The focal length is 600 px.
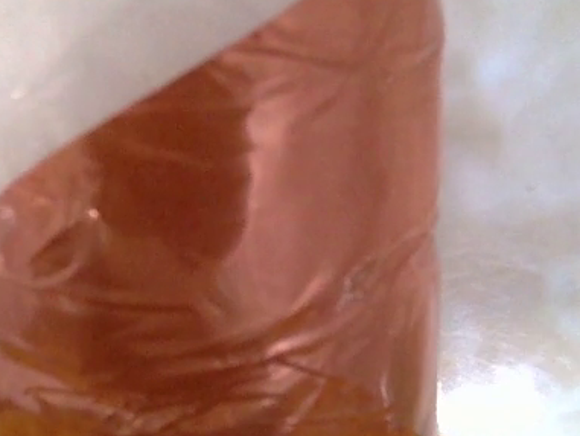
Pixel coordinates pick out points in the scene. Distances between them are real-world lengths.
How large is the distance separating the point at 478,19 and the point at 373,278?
0.071 metres

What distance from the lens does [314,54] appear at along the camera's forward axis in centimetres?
6.5

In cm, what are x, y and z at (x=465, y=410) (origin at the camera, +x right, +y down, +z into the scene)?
(3.6, 4.0, 12.6)

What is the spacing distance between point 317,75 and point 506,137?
2.61 inches

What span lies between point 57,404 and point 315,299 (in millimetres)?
27

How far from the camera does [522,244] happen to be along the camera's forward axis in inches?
4.79

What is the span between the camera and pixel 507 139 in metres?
0.119

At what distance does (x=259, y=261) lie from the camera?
5.9 cm

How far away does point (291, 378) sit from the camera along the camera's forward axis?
0.059 metres

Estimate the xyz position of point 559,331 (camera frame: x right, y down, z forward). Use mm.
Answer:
(53, 22, 124)

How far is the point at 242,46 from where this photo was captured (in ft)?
0.201

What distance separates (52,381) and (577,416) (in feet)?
0.360

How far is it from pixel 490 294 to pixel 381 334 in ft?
0.210

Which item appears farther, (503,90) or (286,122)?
(503,90)

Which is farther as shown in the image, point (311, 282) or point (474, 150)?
point (474, 150)

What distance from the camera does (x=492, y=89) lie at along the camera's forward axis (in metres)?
0.118

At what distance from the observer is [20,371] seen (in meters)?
0.055

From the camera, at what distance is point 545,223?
0.397ft

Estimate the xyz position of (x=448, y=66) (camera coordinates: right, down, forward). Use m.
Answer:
(0.029, -0.028, 0.118)
